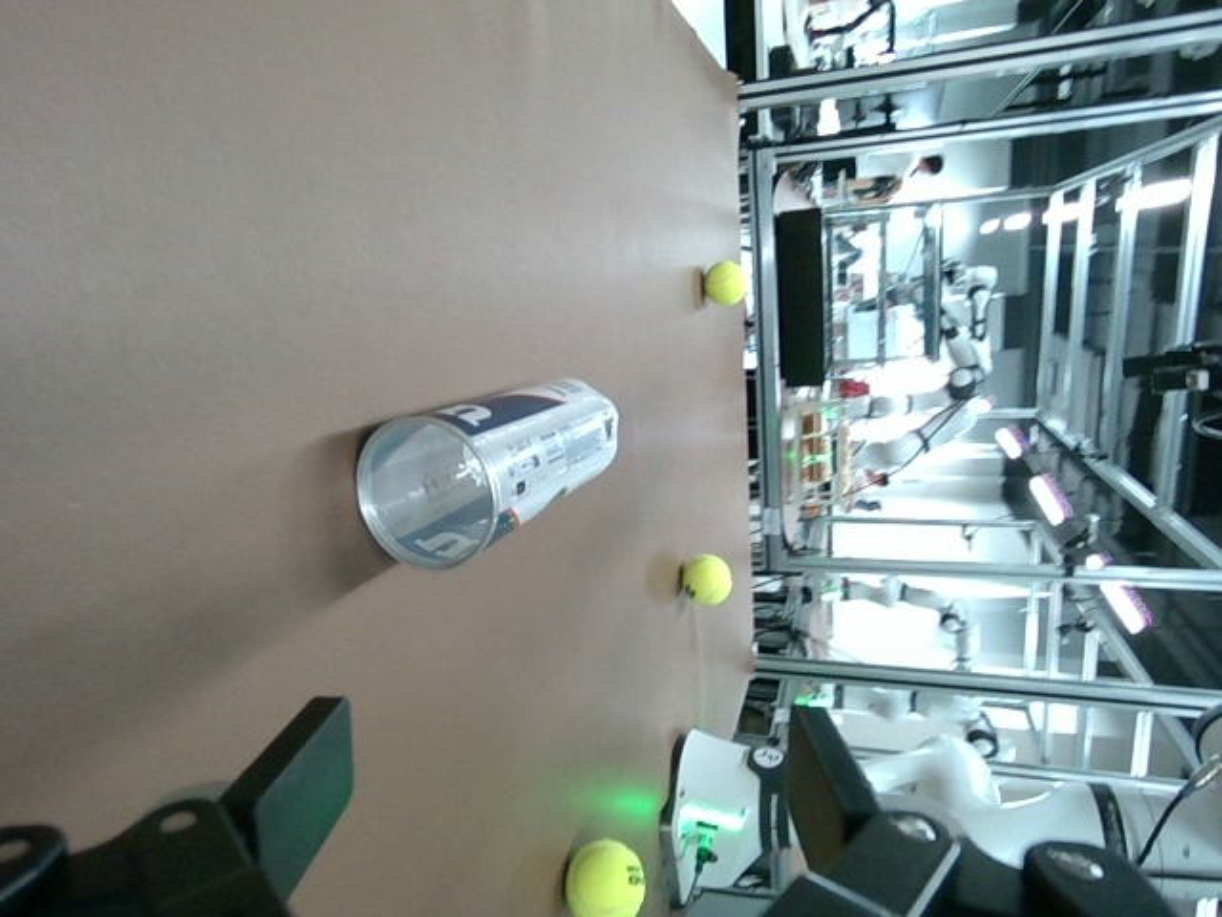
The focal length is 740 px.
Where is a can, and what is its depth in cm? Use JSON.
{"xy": [487, 469], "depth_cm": 35.4}
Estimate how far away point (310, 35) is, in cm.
33.2
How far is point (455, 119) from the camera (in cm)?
45.0
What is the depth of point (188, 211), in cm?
27.2
